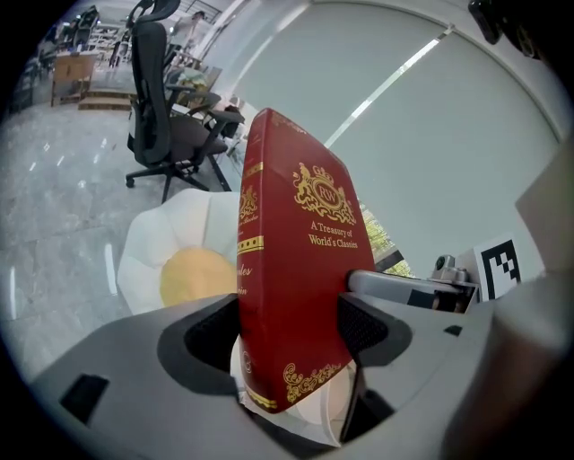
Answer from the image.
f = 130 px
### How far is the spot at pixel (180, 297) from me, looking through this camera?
0.378 m from the camera.

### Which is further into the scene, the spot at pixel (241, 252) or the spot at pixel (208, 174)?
The spot at pixel (208, 174) is the farther one.

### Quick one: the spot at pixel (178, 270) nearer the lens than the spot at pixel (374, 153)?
yes

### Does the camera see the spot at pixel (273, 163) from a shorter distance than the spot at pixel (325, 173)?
yes

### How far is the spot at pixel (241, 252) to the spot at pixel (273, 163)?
Close to 0.080 m.

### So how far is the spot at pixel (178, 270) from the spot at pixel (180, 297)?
It comes to 0.101 m.

